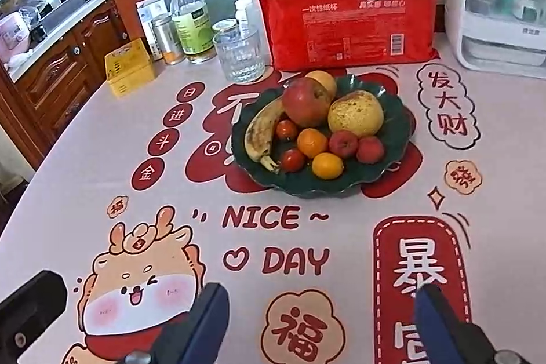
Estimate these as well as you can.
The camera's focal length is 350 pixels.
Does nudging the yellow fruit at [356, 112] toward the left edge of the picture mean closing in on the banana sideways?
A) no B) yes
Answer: B
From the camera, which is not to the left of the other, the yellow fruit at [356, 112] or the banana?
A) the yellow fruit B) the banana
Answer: A
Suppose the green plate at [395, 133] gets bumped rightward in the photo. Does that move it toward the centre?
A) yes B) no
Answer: B
